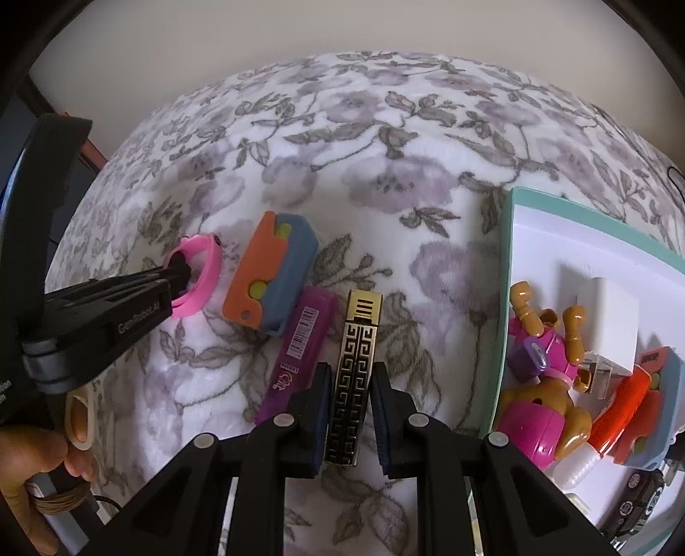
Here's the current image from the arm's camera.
hey which is further back, the surface at 305,102 or the teal-rimmed box at 507,265 -> the surface at 305,102
Depth estimate for the surface at 242,480, please. No need to be exact. -> 5 centimeters
Between the gold-patterned lighter at 357,355 and the surface at 170,275, which is nearer the lens? -> the gold-patterned lighter at 357,355
camera to the surface at 285,151 distance pls
No need to be exact. -> 19 centimeters
is the surface at 346,319 closer than 22 centimeters to the camera -> yep
